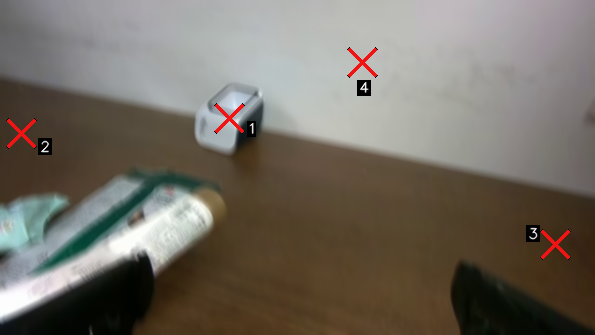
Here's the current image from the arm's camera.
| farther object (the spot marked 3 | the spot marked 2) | the spot marked 2 |
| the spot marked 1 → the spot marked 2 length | 37.2 centimetres |
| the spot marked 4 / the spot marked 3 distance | 41.1 centimetres |
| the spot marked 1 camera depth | 53.3 centimetres |
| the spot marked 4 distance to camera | 56.1 centimetres |
